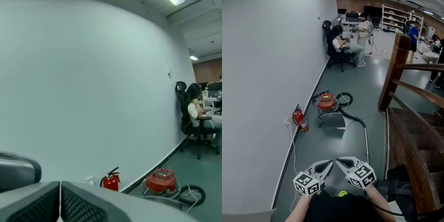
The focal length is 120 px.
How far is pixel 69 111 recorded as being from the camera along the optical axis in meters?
0.873

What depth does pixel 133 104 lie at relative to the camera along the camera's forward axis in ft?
4.460

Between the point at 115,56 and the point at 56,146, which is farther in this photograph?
the point at 115,56

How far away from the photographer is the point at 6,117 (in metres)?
0.568

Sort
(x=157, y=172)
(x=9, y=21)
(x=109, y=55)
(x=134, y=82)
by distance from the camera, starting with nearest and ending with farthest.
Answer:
(x=9, y=21) → (x=157, y=172) → (x=109, y=55) → (x=134, y=82)

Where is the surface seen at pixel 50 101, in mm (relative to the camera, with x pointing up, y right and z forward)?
(72, -411, 775)

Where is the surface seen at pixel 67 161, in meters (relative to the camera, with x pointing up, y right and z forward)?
(-0.382, -0.308, 0.836)

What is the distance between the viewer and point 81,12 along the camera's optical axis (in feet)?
3.366

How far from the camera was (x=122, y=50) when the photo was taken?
1331 mm

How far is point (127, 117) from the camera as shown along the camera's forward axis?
1.291m

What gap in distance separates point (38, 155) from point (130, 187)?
3.621ft

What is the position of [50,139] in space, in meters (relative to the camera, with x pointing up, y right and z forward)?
(-0.197, -0.409, 0.758)

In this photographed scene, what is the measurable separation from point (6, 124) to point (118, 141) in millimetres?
974

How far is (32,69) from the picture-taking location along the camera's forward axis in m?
0.702

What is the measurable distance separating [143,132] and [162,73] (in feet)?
3.257

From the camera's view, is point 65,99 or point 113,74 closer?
point 65,99

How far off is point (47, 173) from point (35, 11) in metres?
1.303

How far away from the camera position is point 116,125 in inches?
46.52

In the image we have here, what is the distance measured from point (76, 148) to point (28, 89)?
1.860ft

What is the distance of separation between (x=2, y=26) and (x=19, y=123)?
0.743 metres

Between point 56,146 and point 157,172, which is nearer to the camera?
point 56,146

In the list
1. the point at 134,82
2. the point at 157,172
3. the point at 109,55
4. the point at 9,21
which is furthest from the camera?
the point at 134,82

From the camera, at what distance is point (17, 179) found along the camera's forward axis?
66 millimetres
